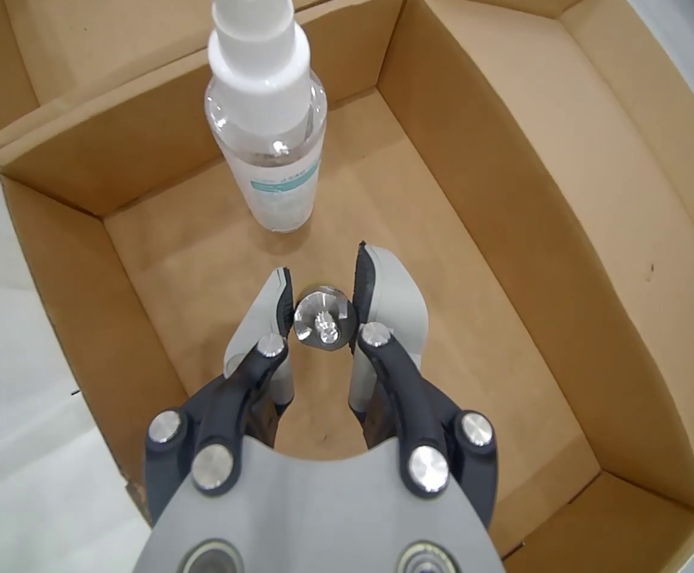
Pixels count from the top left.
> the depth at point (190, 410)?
approx. 7.5 centimeters
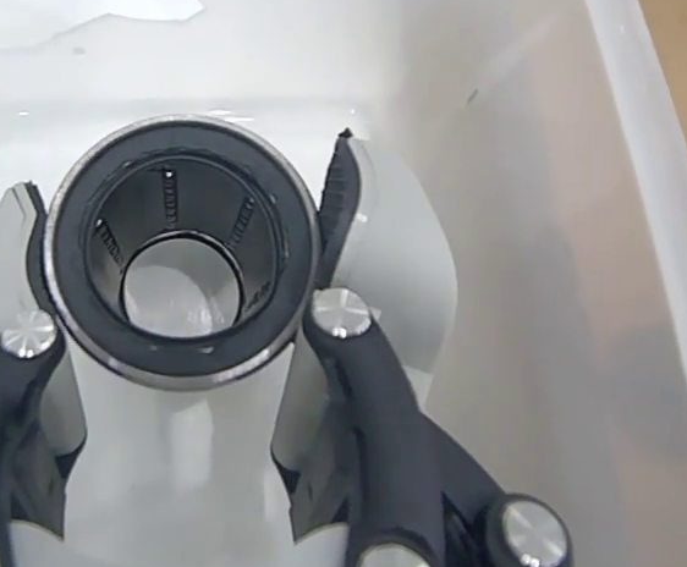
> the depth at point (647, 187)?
approx. 10.1 centimeters
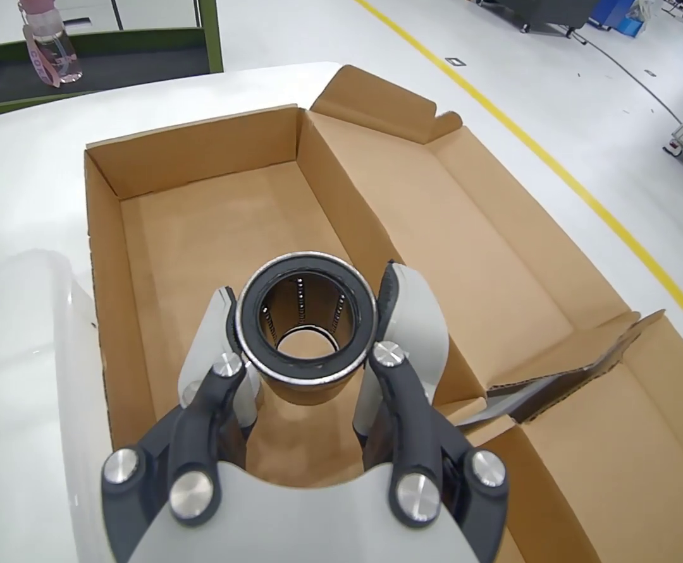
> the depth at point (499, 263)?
approx. 31.5 centimeters
